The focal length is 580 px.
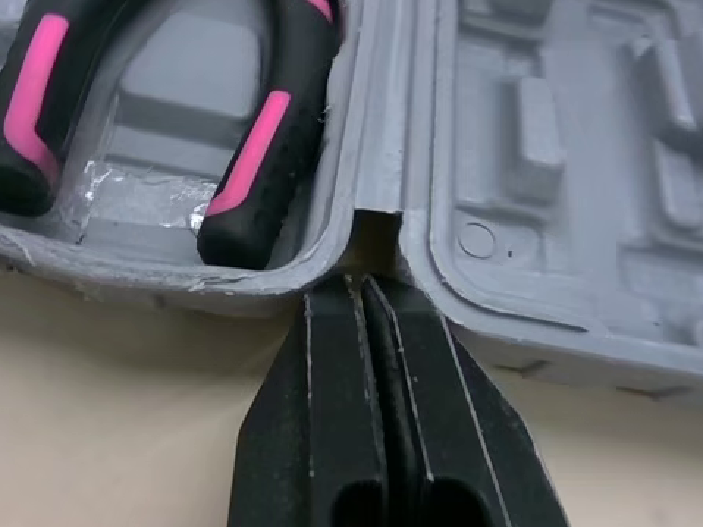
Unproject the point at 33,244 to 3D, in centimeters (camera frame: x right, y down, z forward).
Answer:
(-4.2, -0.3, 7.5)

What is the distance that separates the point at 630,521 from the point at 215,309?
7.9cm

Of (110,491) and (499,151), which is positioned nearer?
(110,491)

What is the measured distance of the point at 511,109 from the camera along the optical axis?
4.70 inches

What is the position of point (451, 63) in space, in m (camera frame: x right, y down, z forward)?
(0.018, -0.036, 0.105)

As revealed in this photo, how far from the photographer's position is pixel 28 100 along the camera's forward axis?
8.3cm

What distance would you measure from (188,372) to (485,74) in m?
0.085

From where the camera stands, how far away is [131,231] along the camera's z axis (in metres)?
0.094

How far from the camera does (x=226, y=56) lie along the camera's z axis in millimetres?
110

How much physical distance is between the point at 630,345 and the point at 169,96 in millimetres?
88

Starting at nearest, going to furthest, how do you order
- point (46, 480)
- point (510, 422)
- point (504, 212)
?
point (510, 422)
point (46, 480)
point (504, 212)

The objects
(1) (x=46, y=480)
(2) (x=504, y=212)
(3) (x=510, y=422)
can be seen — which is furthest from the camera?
(2) (x=504, y=212)

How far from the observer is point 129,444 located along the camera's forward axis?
0.088m

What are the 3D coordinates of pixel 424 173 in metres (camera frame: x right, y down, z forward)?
(0.012, -0.014, 0.093)

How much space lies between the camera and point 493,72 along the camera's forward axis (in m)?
0.124

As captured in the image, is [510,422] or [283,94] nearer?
[510,422]

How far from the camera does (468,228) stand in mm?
110

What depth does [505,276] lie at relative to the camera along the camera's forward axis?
10.6 centimetres

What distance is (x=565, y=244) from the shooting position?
0.112 meters

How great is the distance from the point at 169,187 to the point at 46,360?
3.5 centimetres

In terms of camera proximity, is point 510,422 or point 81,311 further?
point 81,311

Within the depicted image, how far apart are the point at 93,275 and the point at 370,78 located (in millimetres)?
54
